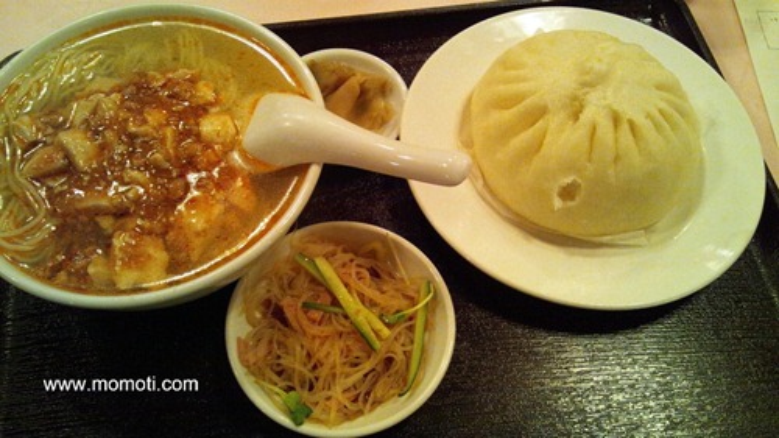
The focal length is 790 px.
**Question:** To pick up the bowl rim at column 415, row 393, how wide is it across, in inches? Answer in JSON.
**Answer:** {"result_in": 4.0}

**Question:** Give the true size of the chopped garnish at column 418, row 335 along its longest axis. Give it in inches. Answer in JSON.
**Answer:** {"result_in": 2.2}

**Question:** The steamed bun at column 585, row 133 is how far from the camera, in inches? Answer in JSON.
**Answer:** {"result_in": 15.1}

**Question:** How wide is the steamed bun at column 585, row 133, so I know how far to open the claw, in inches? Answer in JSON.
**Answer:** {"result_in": 4.5}

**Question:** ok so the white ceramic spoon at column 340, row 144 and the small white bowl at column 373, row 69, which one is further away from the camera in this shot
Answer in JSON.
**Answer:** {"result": "small white bowl"}

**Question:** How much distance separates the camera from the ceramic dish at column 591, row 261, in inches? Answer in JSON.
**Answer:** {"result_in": 15.4}

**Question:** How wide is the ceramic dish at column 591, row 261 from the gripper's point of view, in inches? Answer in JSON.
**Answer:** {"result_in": 7.2}

